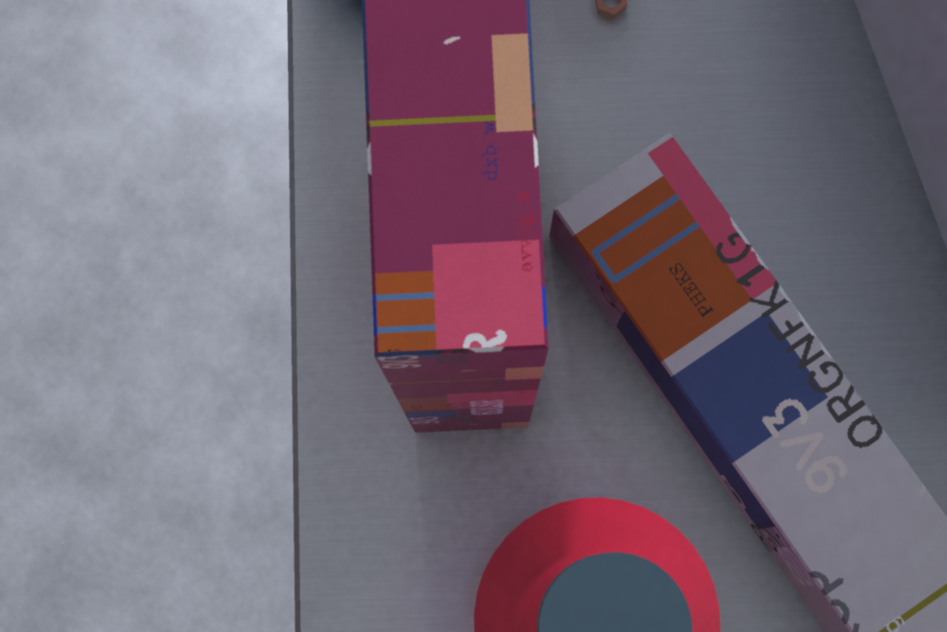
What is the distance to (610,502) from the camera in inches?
14.20

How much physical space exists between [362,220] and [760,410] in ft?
0.463

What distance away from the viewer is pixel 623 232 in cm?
46.0

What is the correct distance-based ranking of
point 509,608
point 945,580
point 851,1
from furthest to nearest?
point 851,1, point 945,580, point 509,608

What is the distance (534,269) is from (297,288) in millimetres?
191

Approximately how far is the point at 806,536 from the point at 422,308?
0.578 ft

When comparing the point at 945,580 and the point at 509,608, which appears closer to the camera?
the point at 509,608

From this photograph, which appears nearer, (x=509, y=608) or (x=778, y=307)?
(x=509, y=608)

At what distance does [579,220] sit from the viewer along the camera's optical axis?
0.460m

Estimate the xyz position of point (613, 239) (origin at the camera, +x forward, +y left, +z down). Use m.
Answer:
(0.459, -0.041, -0.023)

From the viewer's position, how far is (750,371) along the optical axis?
1.485 feet

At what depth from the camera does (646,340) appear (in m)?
0.455

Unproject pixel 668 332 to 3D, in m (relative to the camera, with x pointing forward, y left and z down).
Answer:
(0.455, -0.057, 0.005)

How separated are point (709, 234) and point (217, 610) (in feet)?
2.774

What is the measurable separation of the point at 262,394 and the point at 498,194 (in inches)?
37.19

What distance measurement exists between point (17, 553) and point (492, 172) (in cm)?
99.9

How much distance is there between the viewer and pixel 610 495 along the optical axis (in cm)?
48.7

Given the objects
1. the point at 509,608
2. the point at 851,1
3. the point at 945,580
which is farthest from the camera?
the point at 851,1

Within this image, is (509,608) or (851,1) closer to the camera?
(509,608)

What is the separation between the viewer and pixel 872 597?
442 millimetres

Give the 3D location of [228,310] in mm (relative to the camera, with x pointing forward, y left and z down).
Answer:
(1258, 197, -4)

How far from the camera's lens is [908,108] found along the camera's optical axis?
49.4 cm

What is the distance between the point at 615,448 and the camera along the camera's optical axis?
48.9 cm
